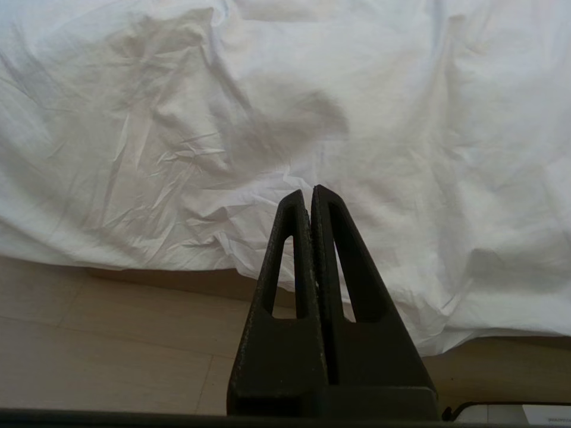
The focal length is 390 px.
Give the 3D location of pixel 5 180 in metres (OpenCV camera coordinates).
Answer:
(-0.337, -0.041, 0.456)

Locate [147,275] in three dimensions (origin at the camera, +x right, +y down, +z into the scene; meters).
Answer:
(-0.300, 0.133, 0.836)

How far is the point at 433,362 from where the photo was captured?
0.784m

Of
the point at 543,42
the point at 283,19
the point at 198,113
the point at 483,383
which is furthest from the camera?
the point at 483,383

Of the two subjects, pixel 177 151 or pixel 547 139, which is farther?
pixel 177 151

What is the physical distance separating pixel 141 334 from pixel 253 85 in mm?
627

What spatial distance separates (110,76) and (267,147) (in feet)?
0.615

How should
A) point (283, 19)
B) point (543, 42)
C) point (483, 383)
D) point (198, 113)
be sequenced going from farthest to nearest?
point (483, 383)
point (198, 113)
point (283, 19)
point (543, 42)

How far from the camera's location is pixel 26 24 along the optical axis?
404mm

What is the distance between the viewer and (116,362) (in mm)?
768

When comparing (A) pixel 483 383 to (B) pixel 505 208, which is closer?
(B) pixel 505 208

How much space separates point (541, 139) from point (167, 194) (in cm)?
37.9

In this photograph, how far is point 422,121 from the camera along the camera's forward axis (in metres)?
0.318

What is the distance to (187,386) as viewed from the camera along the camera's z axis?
2.431 feet

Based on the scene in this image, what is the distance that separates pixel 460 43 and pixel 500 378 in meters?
0.710

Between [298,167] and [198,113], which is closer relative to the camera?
[298,167]

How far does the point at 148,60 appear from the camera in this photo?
40.4cm

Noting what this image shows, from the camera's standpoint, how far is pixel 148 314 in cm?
82.9

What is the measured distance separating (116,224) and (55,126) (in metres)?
0.128

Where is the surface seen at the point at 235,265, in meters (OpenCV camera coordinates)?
(-0.057, 0.059, 0.448)

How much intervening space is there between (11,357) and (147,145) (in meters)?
0.648

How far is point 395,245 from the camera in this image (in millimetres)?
349

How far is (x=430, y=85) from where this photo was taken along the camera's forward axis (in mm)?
299
